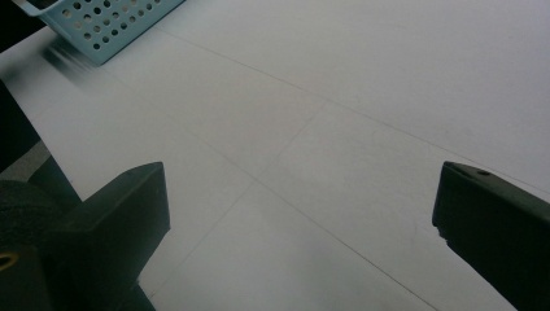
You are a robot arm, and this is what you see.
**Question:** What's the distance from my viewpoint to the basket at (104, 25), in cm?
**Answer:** It's roughly 35.3 centimeters from the lens.

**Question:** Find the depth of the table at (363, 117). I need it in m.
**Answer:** It's roughly 0.222 meters from the lens.

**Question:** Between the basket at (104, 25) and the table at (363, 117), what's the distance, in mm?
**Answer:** That's roughly 342 millimeters.

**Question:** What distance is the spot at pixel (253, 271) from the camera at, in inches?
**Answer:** Roughly 7.0 inches from the viewpoint.

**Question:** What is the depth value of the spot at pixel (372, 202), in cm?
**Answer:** It's 18.2 centimeters away.

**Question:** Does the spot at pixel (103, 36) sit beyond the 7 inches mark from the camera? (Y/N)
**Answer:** Y

